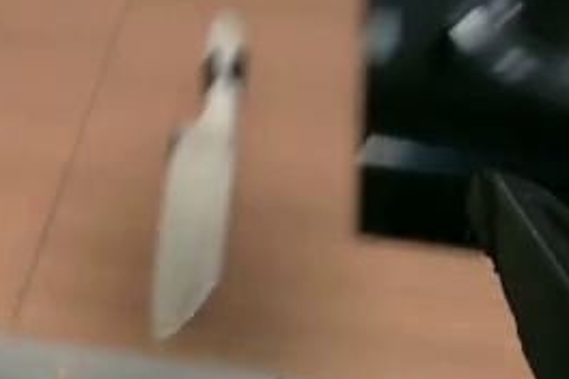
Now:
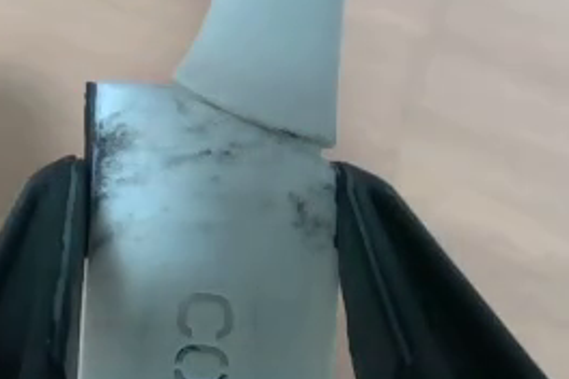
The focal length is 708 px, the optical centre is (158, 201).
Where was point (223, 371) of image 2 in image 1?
out of view
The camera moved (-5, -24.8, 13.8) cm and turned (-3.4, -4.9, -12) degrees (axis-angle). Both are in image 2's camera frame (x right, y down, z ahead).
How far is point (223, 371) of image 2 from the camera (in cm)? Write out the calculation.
Match in image 1: out of view, so can't triangulate
Estimated depth ≈ 12.6 cm
